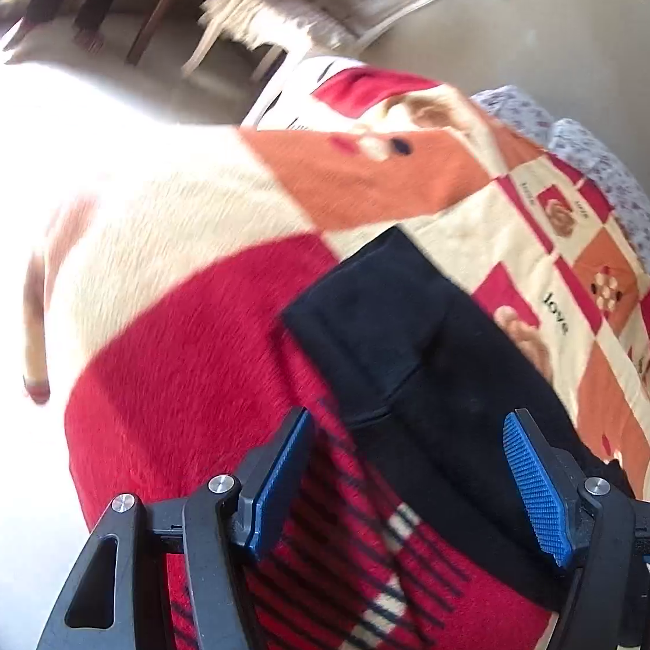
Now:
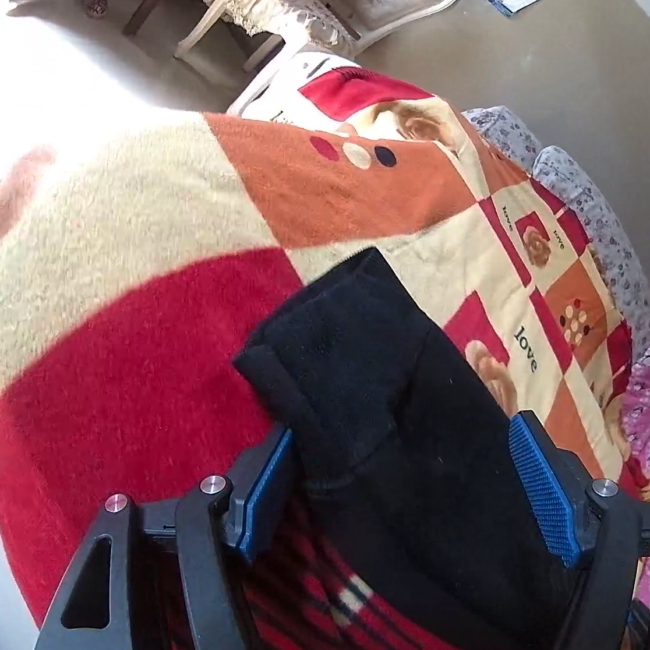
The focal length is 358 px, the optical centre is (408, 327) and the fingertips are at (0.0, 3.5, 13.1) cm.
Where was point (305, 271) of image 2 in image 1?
[341, 249]
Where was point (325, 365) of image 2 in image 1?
[359, 322]
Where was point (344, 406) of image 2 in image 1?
[377, 354]
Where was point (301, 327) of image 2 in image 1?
[337, 292]
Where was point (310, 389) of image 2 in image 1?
[347, 341]
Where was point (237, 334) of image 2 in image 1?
[289, 300]
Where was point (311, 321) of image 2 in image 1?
[345, 287]
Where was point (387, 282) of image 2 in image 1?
[409, 253]
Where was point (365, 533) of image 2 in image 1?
[404, 459]
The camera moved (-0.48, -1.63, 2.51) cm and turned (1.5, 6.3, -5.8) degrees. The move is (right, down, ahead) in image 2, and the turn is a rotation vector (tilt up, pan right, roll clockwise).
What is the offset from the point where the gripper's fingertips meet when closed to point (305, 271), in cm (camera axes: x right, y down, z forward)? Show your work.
Same point in image 1: (341, 249)
Lens distortion: small
Corrected for the turn = (341, 249) rotated by (-1.5, -6.3, 5.8) degrees = (308, 248)
Parallax in y = 248 - 271 = -23 px
Pixels from centre = 248 - 327 = -79 px
Depth = (focal length × move down - pixels from centre × move ahead) / parallax = (358 × (-1.63) - (-79) × 2.51) / (-23) = (-583.54 - (-198.29)) / (-23) = -385.25 / (-23) = 16.8 cm
Right of the camera ≈ -5.0 cm
Down from the camera ≈ -2.7 cm
From the fingertips = (right, down, depth) - fingertips = (-5.0, -2.7, 16.8) - (0.0, 3.5, 13.1) = (-5.0, -6.2, 3.7) cm
Would the fingertips close on that exact spot? no
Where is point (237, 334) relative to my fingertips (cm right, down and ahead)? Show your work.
Same point in image 1: (289, 300)
Lens distortion: large, but it mostly cancels out here
Corrected for the turn = (289, 300) rotated by (-1.5, -6.3, 5.8) degrees = (247, 294)
Parallax in y = 294 - 334 = -40 px
Pixels from centre = 294 - 327 = -33 px
Depth = (focal length × move down - pixels from centre × move ahead) / parallax = (358 × (-1.63) - (-33) × 2.51) / (-40) = (-583.54 - (-82.83)) / (-40) = -500.71 / (-40) = 12.5 cm
Right of the camera ≈ -6.5 cm
Down from the camera ≈ 0.3 cm
From the fingertips = (right, down, depth) - fingertips = (-6.5, 0.3, 12.5) - (0.0, 3.5, 13.1) = (-6.5, -3.2, -0.6) cm
Would the fingertips close on that exact spot? no
